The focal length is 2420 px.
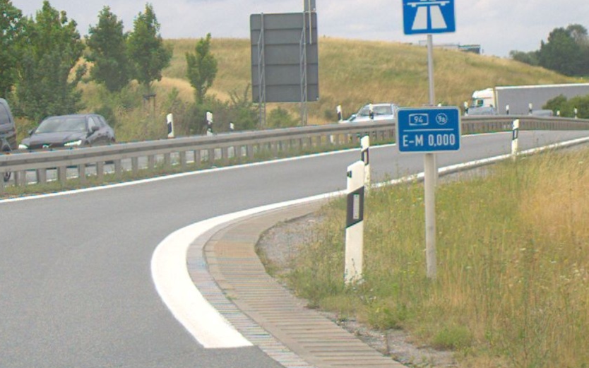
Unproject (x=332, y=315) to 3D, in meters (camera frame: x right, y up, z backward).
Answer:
(0.26, -0.89, -16.54)

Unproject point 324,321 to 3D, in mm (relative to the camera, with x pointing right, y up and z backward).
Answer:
(195, -903, -16086)

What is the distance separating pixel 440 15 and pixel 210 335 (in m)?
23.3

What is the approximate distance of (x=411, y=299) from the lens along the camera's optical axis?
55.4 feet

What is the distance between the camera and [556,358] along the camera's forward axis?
12379mm

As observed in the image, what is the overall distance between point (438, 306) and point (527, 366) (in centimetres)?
229

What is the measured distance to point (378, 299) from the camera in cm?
1712

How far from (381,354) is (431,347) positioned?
425mm

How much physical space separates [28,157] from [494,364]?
29.9 metres

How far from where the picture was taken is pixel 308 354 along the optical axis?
46.1ft

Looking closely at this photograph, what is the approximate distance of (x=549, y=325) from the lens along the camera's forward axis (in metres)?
15.0

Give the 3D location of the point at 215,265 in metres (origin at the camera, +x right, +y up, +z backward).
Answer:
(-0.70, -0.72, -21.67)

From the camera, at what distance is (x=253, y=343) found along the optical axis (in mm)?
14728

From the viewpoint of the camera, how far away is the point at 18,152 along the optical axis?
46212 millimetres

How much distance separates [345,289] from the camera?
17442mm

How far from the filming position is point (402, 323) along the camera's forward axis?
605 inches
